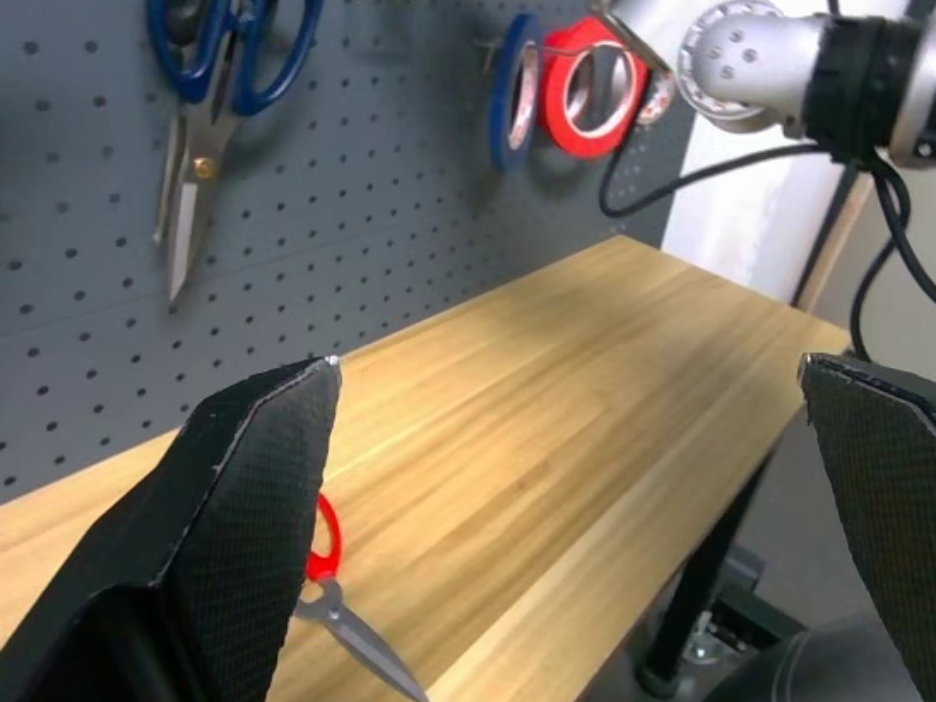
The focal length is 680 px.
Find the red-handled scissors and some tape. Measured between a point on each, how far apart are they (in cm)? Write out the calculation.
Red-handled scissors: pixel (329, 608), depth ≈ 33.1 cm
Tape: pixel (512, 120), depth ≈ 51.6 cm
Difference in the image plane ≈ 30.9 cm
Depth difference = 51.6 - 33.1 = 18.5 cm
Distance = sqrt(difference in the image plane^2 + depth difference^2) = sqrt(30.9^2 + 18.5^2) = 36.0 cm
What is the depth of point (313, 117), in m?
0.401
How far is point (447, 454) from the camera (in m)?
0.443
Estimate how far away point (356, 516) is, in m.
0.388
